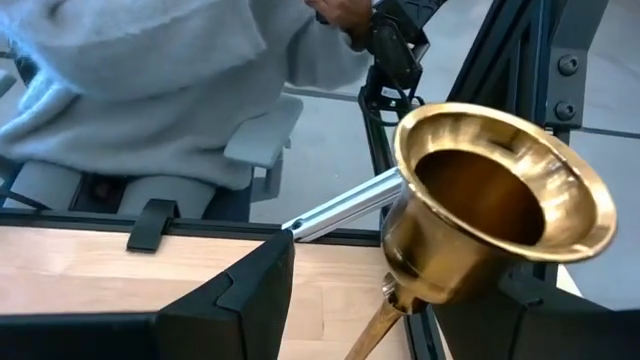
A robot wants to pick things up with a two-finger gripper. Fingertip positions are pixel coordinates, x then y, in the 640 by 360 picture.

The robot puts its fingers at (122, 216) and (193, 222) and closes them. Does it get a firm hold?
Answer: Yes

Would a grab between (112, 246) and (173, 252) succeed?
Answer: Yes

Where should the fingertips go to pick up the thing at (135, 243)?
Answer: [[123, 217], [186, 229]]

